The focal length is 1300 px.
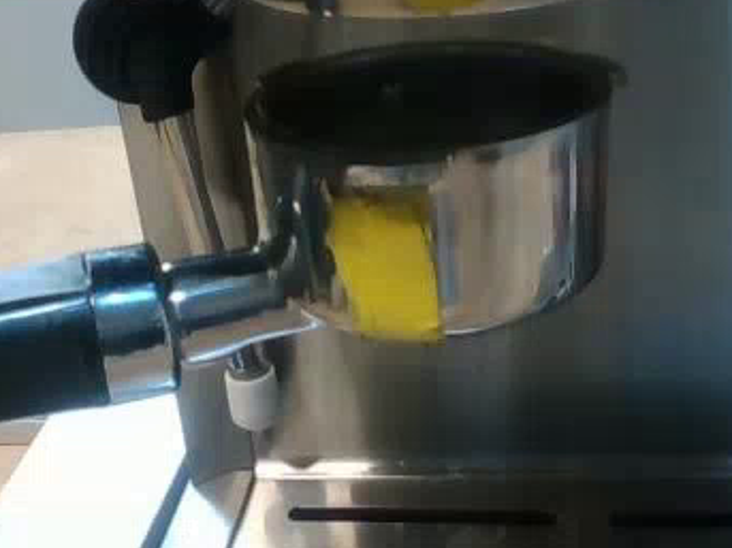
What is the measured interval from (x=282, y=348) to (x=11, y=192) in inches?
15.12

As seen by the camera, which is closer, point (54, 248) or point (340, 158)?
point (340, 158)

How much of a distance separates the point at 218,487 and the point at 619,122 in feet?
0.469

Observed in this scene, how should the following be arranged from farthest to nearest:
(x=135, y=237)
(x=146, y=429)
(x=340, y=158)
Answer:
(x=135, y=237), (x=146, y=429), (x=340, y=158)

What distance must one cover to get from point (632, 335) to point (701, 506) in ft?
0.141

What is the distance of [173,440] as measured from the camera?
0.369 m

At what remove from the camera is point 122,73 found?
0.918 ft

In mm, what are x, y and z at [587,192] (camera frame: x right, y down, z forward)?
(35, -13, 210)

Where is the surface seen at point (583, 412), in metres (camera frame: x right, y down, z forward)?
(0.052, 0.033, 0.315)

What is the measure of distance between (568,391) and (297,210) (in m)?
0.126

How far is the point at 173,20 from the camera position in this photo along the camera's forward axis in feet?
0.906

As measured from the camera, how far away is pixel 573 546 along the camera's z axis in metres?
0.300

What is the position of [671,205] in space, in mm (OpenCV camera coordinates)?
(66, -15, 285)

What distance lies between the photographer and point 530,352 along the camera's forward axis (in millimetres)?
309

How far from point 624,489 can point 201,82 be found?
0.454 ft

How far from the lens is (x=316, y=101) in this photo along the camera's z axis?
229 millimetres

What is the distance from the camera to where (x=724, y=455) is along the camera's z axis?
1.033 feet

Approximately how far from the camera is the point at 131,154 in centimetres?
30.8

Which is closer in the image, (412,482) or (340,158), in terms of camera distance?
(340,158)

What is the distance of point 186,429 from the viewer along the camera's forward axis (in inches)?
13.48

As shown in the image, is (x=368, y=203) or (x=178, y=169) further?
(x=178, y=169)

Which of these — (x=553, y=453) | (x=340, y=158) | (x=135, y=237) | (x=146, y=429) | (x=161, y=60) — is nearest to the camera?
(x=340, y=158)
